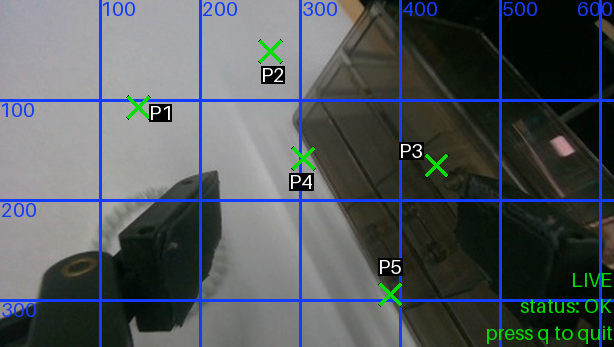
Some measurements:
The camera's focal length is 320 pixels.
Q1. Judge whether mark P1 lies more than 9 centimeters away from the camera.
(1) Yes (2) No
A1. 1

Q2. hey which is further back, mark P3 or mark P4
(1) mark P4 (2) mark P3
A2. 1

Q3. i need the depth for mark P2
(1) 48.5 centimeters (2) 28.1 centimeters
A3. 2

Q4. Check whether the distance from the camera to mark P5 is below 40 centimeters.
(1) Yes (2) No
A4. 1

